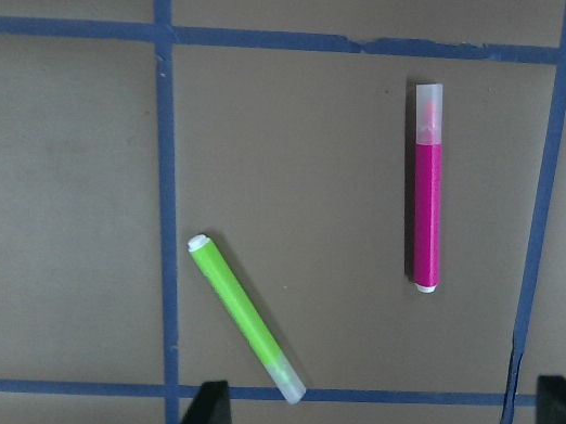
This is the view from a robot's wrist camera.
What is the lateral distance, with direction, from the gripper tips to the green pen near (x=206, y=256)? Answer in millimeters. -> 102 mm to the left, more or less.
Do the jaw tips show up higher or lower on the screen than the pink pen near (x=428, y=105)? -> The jaw tips are lower in the image.
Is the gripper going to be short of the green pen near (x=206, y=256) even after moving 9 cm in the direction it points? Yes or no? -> Yes
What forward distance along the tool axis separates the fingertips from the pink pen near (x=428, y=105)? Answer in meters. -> It's 0.17 m.
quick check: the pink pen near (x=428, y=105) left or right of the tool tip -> Right, no doubt.
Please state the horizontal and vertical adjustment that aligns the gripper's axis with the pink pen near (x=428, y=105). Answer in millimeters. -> You'd move 42 mm to the right and 104 mm up.
